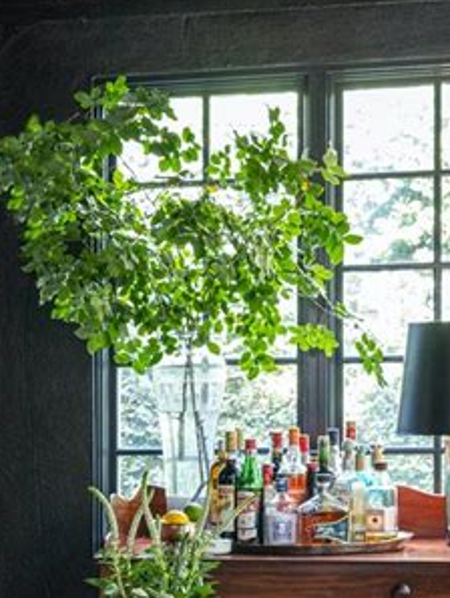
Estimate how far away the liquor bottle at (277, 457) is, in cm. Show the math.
Edge pixels: (277, 430), (277, 478)
True size ≈ 15.0 cm
Size in the image = 478 - 430 = 48 px
Focal length ≈ 1540 px
Depth = focal length * true size / size in the image = 1540 * 15.0 / 48 = 481.2 cm
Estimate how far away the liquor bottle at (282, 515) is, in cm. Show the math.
Edge pixels: (280, 474), (280, 547)
True size ≈ 21.6 cm
Size in the image = 547 - 474 = 73 px
Depth = focal length * true size / size in the image = 1540 * 21.6 / 73 = 455.7 cm
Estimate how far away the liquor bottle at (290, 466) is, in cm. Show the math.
Edge pixels: (295, 426), (295, 505)
True size ≈ 24.1 cm
Size in the image = 505 - 426 = 79 px
Depth = focal length * true size / size in the image = 1540 * 24.1 / 79 = 469.8 cm
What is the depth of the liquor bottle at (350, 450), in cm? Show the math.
Edge pixels: (351, 421), (348, 472)
True size ≈ 16.0 cm
Size in the image = sqrt((351 - 348)^2 + (472 - 421)^2) = 51 px
Depth = focal length * true size / size in the image = 1540 * 16.0 / 51 = 483.1 cm
